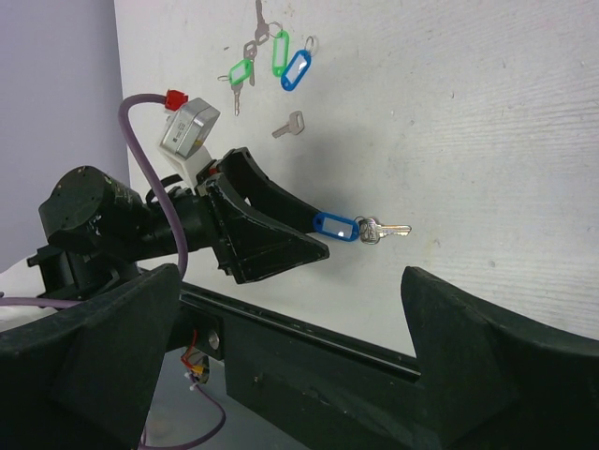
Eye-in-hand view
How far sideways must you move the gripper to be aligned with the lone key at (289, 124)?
0.2 inches left
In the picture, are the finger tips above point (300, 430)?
yes
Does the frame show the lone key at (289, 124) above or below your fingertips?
above
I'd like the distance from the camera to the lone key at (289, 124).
16.2 inches
